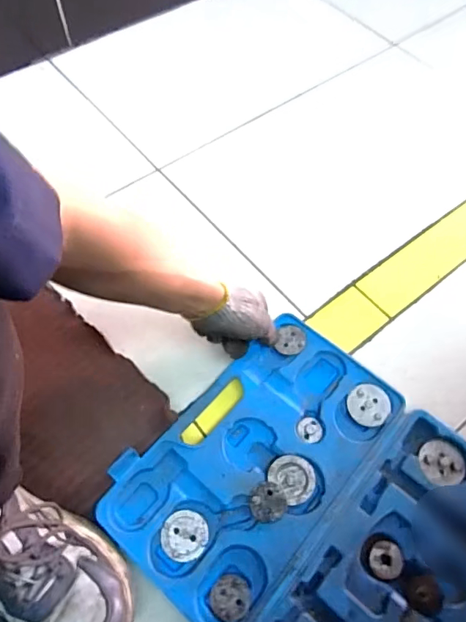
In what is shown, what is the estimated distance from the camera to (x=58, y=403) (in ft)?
1.94

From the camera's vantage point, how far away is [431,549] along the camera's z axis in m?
0.50

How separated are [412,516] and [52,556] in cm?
37.3

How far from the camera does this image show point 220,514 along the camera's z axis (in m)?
0.52

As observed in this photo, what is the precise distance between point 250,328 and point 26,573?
0.33m

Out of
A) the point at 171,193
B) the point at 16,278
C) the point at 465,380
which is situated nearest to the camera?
the point at 16,278

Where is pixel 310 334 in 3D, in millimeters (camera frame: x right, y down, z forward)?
(103, 32, 635)

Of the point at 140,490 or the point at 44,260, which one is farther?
the point at 140,490

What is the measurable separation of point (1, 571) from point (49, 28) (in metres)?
0.95

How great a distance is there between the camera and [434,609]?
478mm

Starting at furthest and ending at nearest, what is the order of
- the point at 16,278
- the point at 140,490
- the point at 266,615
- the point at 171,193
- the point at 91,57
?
the point at 91,57
the point at 171,193
the point at 140,490
the point at 266,615
the point at 16,278

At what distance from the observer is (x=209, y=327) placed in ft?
1.82

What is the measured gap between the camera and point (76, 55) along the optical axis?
0.97 m

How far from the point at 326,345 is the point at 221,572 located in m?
0.29

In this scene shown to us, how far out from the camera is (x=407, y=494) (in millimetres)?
534

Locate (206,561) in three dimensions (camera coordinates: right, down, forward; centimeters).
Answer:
(-2.8, 26.1, 49.8)

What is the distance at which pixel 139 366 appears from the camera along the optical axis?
63.0cm

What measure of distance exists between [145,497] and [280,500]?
15.1 cm

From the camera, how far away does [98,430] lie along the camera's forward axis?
1.901 feet

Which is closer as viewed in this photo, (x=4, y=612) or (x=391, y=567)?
(x=4, y=612)

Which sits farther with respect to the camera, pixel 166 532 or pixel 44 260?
pixel 166 532

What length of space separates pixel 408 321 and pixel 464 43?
0.73m

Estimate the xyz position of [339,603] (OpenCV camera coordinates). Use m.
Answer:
(0.106, 0.291, 0.475)
